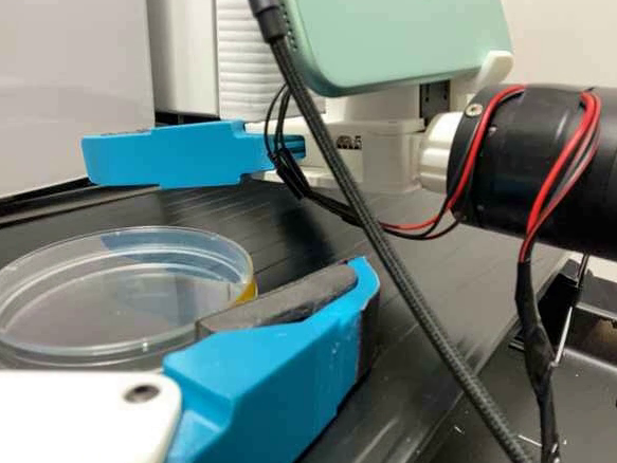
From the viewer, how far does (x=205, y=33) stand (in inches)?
13.54

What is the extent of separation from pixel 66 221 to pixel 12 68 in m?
0.102

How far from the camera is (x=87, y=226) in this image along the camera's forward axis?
0.255 m

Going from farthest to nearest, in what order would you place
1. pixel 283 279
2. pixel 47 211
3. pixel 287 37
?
pixel 47 211, pixel 283 279, pixel 287 37

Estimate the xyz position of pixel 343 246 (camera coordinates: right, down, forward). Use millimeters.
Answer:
(18, 8, 240)

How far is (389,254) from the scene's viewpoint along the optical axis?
0.373 feet

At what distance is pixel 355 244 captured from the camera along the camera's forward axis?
244 millimetres

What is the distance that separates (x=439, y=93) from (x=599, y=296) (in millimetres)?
270

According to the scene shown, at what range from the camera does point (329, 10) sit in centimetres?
12.6

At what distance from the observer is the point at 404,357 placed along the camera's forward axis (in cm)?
15.7

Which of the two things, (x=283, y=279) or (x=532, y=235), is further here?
(x=283, y=279)

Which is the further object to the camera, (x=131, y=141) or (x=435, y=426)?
(x=131, y=141)

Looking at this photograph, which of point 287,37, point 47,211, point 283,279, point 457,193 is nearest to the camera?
point 287,37

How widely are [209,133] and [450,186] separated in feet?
0.373

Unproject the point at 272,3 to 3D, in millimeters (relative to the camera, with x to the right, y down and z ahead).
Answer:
(-8, -53, 111)

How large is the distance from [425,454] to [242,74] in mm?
276

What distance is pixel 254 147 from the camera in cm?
21.4

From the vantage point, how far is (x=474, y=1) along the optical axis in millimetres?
186

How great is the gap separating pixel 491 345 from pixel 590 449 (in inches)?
7.48

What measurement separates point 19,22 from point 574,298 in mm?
406

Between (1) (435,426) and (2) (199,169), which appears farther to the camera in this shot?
(2) (199,169)

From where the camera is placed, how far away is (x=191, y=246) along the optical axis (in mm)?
193

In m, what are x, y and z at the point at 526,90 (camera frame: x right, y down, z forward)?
(0.067, -0.044, 0.148)
